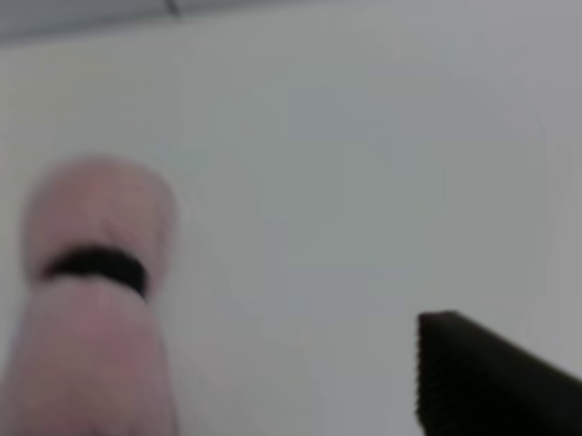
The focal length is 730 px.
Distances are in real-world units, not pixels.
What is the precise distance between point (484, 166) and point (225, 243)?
17.0 cm

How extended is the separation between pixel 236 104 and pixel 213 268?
5.46 inches

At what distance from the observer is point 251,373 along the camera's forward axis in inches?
16.18

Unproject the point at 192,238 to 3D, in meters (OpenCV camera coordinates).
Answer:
(-0.063, 0.013, 0.470)

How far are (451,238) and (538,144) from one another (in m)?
0.089

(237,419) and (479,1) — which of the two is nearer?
(237,419)

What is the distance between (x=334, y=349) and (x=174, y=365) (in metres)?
0.092

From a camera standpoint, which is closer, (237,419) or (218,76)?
(237,419)

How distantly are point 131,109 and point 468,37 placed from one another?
0.252 m

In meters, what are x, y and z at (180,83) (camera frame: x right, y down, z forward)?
(-0.084, -0.102, 0.556)

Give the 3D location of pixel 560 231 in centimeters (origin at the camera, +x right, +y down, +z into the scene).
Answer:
(15.6, 0.8, 43.0)

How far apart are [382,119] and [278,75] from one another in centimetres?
9.2

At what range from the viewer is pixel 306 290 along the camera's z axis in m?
0.435

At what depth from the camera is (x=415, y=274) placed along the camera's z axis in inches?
16.90

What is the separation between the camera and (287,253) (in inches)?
17.82

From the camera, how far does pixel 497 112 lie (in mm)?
488

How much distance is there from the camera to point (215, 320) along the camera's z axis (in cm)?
43.4

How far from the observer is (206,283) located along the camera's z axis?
0.450 meters

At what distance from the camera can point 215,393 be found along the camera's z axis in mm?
407

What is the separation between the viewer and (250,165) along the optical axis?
49.8cm
